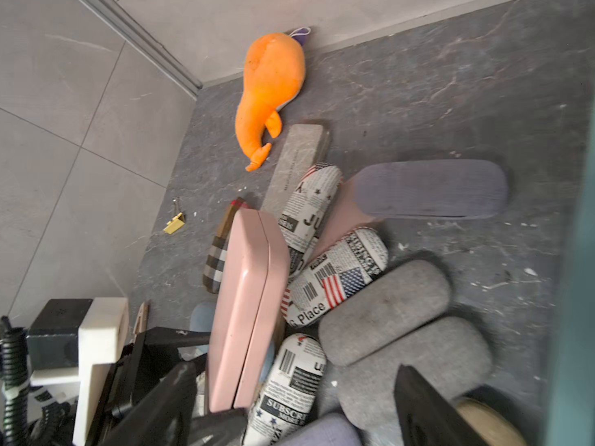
[INFO] the orange plush toy seen at (268, 91) z-depth: 19 inches
[INFO] camera distance difference the spot at (223, 46) vs the spot at (358, 298): 12 inches
[INFO] the spot at (358, 298) / the orange plush toy seen at (268, 91) distance: 14 inches
[INFO] the spot at (171, 292) to the spot at (586, 200) dist: 24 inches
[INFO] viewer distance to the spot at (390, 312): 12 inches
